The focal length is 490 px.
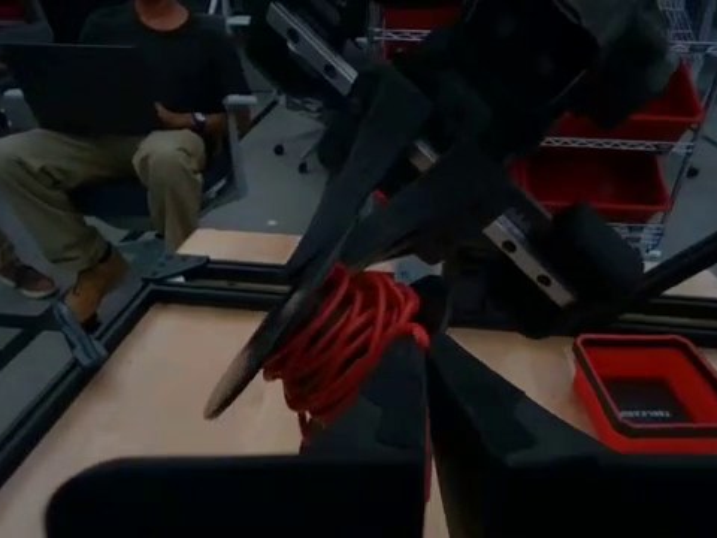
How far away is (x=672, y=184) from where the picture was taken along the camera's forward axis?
1793 mm

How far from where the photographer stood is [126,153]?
1.501m

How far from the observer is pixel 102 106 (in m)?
1.390

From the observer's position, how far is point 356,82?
0.580 feet

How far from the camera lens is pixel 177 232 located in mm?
1458

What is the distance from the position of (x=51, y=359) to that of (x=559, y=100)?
1.820 metres

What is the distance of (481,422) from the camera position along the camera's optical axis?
0.066 metres

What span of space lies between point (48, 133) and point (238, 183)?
1.999 ft

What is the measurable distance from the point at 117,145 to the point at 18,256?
3.251 ft

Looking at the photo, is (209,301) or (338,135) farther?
(209,301)

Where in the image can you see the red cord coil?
(345, 342)

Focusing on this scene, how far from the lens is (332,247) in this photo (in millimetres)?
150

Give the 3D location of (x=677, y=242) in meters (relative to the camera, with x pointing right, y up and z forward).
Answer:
(1.497, 0.123, 2.172)

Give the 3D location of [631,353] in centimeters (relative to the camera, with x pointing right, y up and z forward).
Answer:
(26.6, -8.2, 45.3)

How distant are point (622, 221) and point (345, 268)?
1987 mm

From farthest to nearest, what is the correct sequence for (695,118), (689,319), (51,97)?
1. (695,118)
2. (51,97)
3. (689,319)

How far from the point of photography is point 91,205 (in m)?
1.589

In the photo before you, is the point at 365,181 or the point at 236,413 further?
the point at 236,413
